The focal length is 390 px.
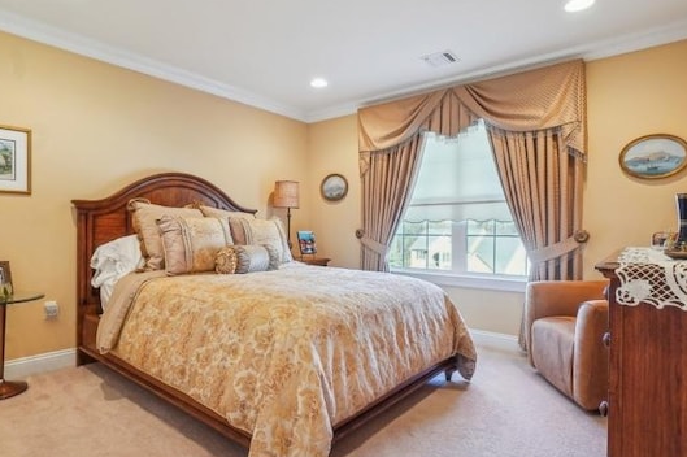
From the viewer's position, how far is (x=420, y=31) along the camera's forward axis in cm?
298

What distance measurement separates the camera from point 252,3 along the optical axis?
252 centimetres

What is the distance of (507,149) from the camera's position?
363cm

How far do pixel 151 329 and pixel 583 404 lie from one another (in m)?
2.61

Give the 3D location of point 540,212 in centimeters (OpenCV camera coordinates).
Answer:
(166, -14, 345)

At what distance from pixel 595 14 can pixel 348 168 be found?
2619mm

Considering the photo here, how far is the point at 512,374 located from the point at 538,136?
6.43 ft

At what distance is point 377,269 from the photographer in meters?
4.35

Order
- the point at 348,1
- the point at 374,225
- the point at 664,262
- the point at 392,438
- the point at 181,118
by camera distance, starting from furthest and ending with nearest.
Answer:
the point at 374,225 > the point at 181,118 > the point at 348,1 > the point at 392,438 > the point at 664,262

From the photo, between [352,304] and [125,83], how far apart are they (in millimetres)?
2786

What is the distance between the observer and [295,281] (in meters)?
2.51

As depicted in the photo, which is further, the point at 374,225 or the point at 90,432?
the point at 374,225

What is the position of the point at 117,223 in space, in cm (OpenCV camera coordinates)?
(-187, -4, 312)

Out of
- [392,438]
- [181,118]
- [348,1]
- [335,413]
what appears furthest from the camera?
[181,118]

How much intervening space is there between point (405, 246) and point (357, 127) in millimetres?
1476

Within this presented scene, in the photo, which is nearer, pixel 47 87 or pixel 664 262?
pixel 664 262

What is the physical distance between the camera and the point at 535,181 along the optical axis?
11.4ft

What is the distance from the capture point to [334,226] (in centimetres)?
482

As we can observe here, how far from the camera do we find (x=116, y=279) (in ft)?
9.26

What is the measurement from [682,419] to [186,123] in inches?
152

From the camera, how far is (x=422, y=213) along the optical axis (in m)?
4.29

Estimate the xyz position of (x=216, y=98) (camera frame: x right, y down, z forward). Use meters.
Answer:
(-1.33, -1.35, 3.98)

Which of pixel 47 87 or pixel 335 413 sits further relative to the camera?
pixel 47 87
